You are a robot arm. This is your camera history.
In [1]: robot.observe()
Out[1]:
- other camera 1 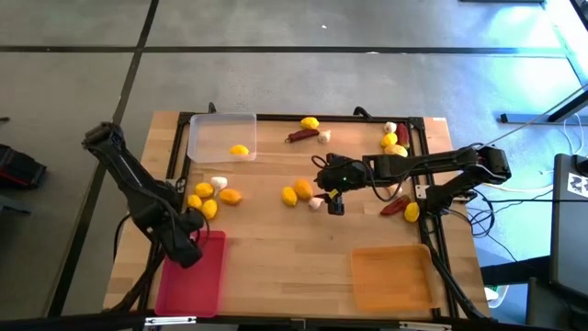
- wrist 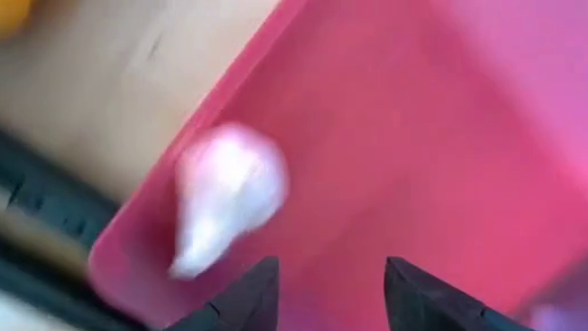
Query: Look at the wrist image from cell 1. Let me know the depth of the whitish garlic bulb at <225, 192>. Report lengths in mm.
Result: 170
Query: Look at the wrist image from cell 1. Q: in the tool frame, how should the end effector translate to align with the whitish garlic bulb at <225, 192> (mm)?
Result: 39 left / 4 up
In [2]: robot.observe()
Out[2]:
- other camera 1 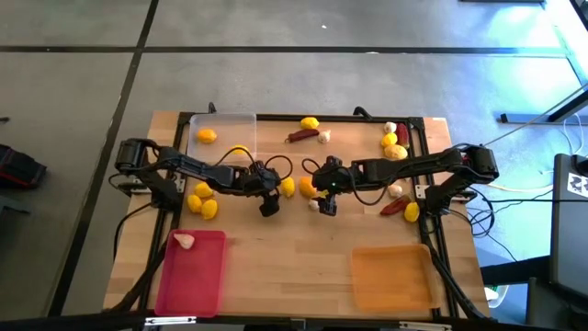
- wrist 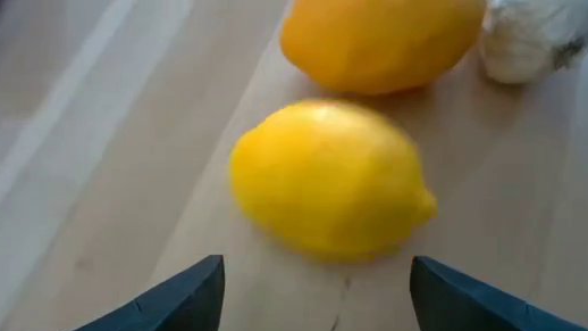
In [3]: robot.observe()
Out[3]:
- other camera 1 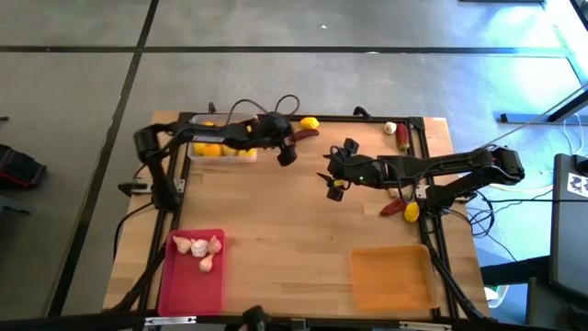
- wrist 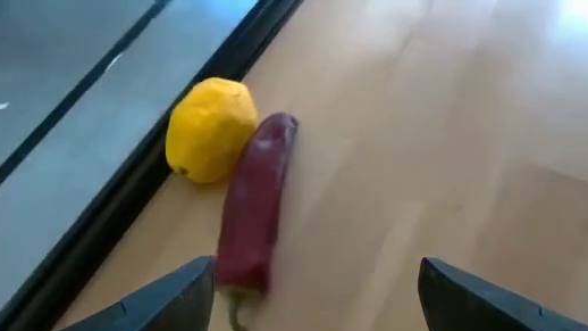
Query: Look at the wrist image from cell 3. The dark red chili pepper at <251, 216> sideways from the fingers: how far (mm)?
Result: 29 left
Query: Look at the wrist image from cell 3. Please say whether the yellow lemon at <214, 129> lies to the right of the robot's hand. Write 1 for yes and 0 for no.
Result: 0
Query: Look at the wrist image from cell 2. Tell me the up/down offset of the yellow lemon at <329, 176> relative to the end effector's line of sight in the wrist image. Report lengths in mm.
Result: 26 up
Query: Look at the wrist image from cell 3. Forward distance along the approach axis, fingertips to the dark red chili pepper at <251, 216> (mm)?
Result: 80
